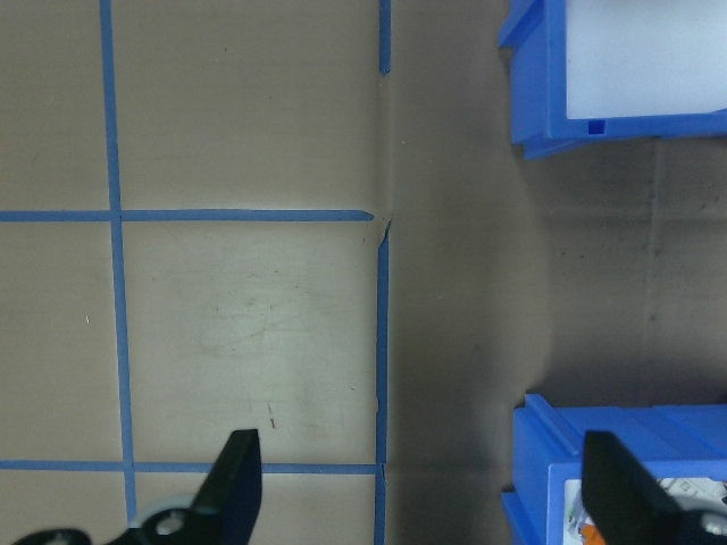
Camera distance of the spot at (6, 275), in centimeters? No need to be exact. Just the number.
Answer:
48
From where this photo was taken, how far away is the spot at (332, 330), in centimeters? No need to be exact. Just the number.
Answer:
48
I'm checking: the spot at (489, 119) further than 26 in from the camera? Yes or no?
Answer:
no
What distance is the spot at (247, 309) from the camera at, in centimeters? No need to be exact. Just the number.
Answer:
48
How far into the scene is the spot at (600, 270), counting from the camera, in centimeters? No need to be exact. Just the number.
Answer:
47
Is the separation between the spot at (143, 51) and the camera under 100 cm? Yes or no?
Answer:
yes
